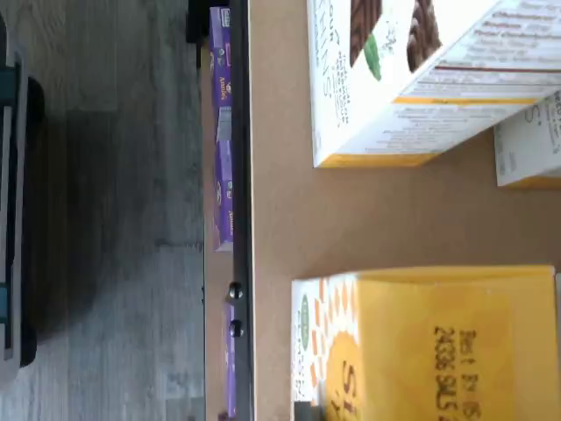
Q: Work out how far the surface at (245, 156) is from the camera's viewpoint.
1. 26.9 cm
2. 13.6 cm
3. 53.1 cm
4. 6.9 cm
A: 1
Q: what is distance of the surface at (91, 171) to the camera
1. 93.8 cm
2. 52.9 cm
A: 1
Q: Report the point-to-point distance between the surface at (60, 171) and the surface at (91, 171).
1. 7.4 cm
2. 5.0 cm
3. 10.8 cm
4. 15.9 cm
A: 2
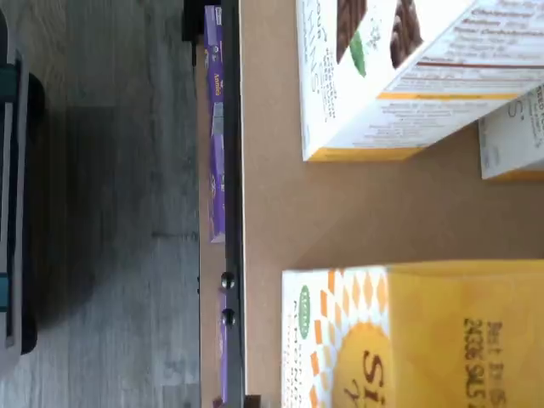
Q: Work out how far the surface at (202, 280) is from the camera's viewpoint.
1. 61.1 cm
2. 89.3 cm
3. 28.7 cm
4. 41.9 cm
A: 2
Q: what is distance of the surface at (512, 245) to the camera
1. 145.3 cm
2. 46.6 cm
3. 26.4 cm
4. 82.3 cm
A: 3
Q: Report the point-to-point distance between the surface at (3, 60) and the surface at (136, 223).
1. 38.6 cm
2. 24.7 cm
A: 1
